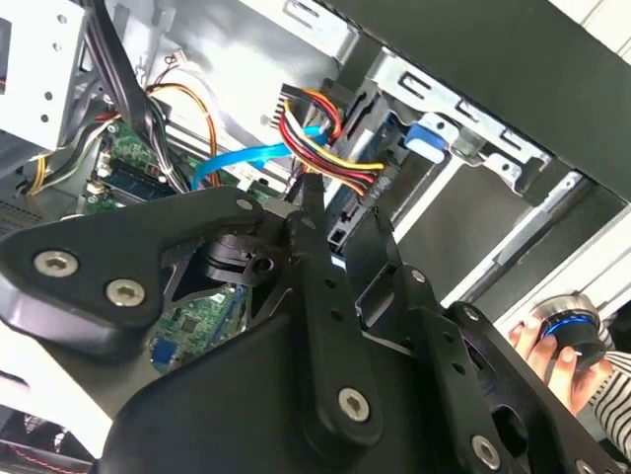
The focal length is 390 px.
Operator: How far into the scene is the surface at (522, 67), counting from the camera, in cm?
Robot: 13.2 centimeters
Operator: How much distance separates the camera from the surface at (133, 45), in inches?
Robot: 9.2 inches
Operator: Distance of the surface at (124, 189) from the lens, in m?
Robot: 0.305 meters
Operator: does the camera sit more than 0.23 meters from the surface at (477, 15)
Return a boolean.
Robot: false
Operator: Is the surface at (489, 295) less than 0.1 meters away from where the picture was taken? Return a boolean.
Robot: false
